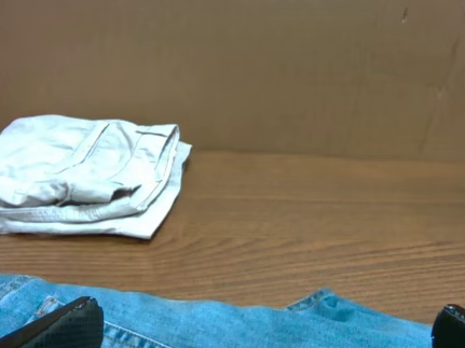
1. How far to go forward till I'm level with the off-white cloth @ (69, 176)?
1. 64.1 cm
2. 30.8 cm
2
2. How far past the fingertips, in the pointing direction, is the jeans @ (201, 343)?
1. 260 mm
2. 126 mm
2
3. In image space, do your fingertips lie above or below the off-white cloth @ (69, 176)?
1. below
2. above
1
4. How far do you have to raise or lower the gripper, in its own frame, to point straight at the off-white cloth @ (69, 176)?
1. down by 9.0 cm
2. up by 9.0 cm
1
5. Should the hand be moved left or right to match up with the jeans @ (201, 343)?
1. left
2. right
1
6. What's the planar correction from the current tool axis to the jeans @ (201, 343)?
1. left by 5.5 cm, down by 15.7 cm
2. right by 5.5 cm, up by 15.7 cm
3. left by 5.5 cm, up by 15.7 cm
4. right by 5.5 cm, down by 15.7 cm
1
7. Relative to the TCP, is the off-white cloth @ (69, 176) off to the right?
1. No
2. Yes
1
